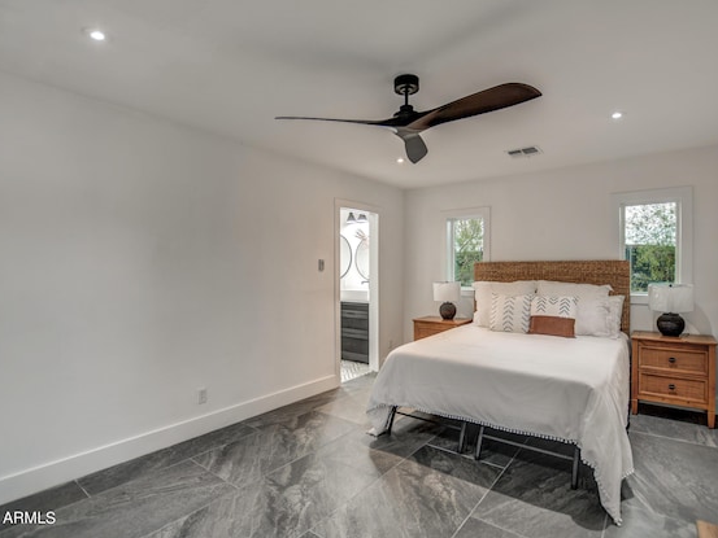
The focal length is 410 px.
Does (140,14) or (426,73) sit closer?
(140,14)

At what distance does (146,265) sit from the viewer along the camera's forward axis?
10.1 ft

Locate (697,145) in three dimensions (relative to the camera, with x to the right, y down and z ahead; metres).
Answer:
(3.19, -1.16, 3.66)

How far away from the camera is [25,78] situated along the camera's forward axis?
2.56 m

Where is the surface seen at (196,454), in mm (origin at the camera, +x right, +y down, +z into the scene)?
(-1185, 1363, 3049)

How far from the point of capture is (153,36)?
6.84ft

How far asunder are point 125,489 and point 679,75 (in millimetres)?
4227

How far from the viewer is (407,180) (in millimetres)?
5188

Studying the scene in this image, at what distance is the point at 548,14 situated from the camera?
5.99 feet

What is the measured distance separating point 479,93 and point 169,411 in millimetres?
3116

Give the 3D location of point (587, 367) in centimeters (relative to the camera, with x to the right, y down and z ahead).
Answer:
(152, 65, 263)

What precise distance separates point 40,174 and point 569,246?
472cm

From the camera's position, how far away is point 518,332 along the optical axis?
3952 mm

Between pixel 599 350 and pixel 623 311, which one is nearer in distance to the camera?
pixel 599 350

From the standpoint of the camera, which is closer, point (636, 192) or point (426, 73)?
point (426, 73)

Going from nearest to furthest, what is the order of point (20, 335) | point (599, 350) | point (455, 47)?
point (455, 47) < point (20, 335) < point (599, 350)

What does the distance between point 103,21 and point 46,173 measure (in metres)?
1.16

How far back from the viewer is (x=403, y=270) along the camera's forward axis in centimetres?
579

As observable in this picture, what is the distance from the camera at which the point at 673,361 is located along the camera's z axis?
137 inches

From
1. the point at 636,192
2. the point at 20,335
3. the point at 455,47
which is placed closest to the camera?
the point at 455,47

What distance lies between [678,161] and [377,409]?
3718 mm

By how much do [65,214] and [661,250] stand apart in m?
5.13

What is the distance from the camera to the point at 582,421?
2.29m
